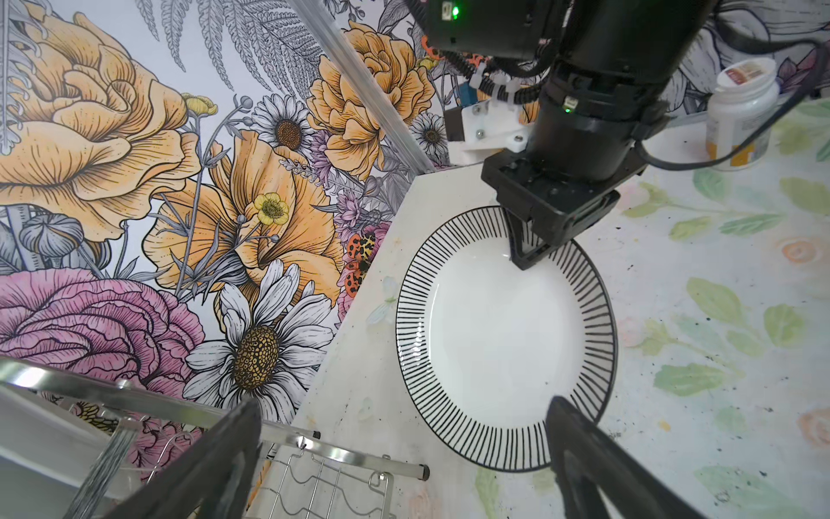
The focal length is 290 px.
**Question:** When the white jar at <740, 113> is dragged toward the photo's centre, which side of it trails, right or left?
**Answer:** right

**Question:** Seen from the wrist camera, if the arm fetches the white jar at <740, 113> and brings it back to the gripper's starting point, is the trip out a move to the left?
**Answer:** no

